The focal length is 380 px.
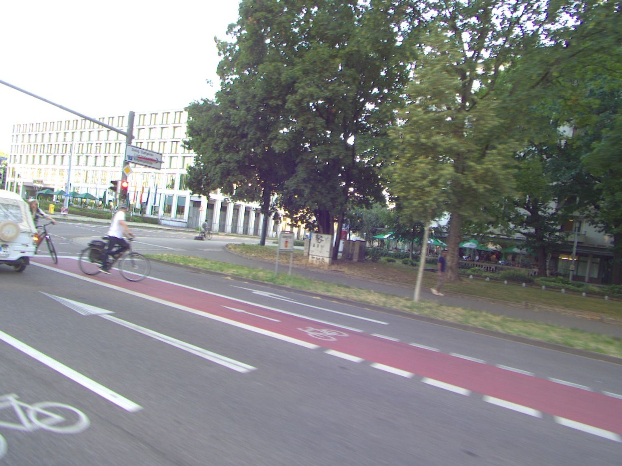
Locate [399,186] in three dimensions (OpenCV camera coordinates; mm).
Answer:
(2672, -1360, 11907)

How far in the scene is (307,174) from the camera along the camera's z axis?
51.4 feet

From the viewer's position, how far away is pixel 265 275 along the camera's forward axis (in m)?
13.9

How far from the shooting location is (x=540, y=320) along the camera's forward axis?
470 inches

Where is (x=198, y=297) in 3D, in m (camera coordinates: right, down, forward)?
(-2.59, 1.42, 8.66)

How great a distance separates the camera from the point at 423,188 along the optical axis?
1039cm

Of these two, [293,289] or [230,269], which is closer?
[293,289]

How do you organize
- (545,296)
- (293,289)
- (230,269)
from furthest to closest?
1. (545,296)
2. (230,269)
3. (293,289)

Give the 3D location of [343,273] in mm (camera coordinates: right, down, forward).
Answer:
(1459, 1758, 17497)

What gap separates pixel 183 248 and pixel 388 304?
49.4 feet

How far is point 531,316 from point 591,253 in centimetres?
3826

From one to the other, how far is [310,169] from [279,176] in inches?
176

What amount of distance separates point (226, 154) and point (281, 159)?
12.4 feet

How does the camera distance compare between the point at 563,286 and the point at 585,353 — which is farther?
the point at 563,286

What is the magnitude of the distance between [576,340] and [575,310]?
17.7 ft

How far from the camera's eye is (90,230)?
27467mm

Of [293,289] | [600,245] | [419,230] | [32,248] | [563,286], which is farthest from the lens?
[600,245]

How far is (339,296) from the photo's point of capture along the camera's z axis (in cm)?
1139

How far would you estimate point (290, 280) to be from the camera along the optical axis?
13068mm

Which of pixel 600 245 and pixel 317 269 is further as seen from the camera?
pixel 600 245

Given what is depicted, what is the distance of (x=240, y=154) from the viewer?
56.5 feet

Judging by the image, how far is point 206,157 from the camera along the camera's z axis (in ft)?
59.6

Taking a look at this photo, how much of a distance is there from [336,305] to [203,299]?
3772 millimetres
